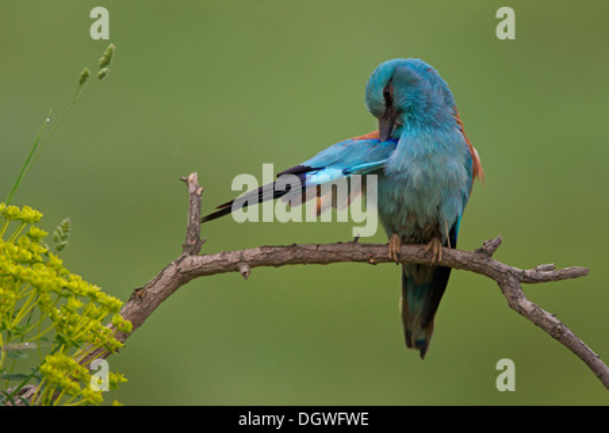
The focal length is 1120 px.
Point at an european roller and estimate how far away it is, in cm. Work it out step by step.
Location: (405, 177)
Edges: (391, 61), (421, 356)
Apparent size = sqrt((421 - 391)^2 + (356 - 61)^2) = 297 px
Real size: about 27.0 cm
Depth = focal length * real size / apparent size = 1120 * 27.0 / 297 = 101.8 cm
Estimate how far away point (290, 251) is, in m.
0.934
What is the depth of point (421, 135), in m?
1.017
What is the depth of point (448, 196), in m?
1.014
